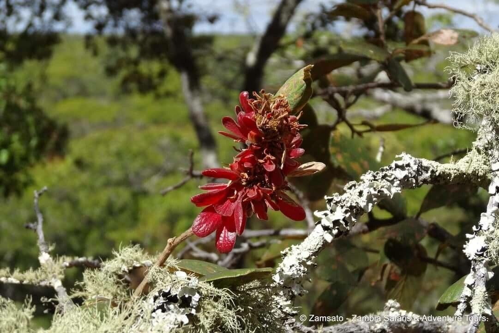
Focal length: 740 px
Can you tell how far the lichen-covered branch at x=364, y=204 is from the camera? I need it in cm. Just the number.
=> 38.3
